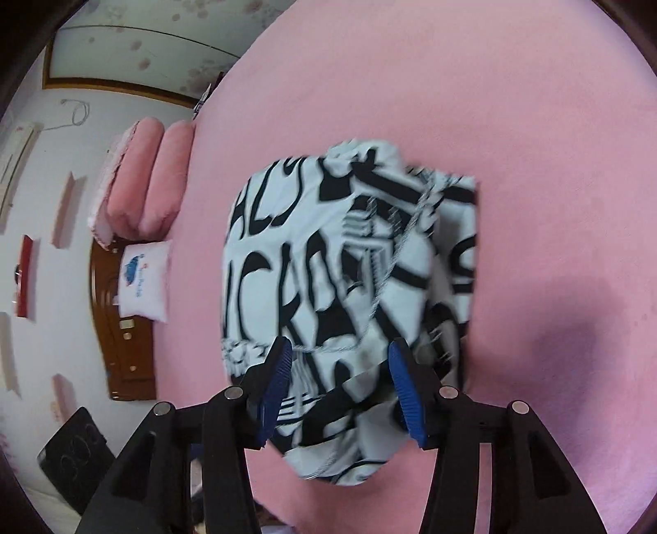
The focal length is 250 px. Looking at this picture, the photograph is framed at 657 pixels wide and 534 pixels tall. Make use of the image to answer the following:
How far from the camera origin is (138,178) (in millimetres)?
1068
